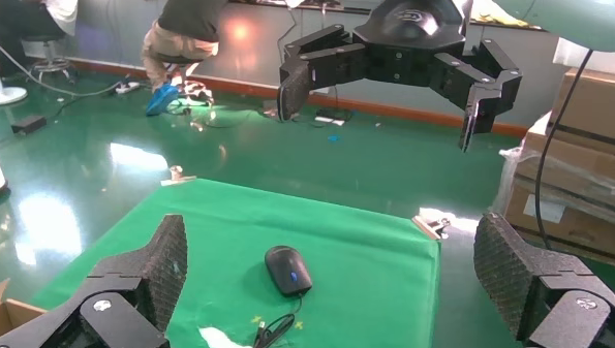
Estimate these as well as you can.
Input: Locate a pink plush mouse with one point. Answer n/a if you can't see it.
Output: n/a
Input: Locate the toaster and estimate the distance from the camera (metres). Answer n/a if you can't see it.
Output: n/a
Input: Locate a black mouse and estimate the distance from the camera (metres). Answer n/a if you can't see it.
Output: (x=287, y=269), 0.71 m
